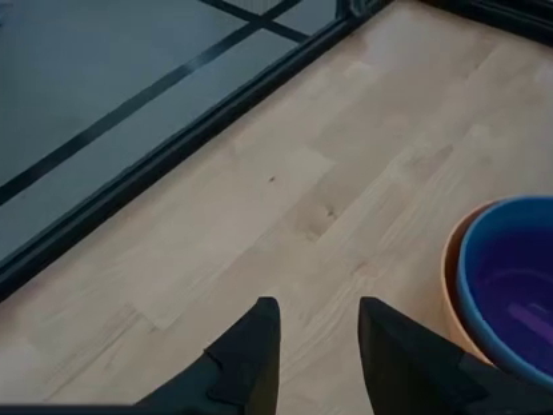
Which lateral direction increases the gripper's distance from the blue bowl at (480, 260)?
left

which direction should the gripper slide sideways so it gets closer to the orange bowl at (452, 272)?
right

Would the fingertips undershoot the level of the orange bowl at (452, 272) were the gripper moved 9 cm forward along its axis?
yes

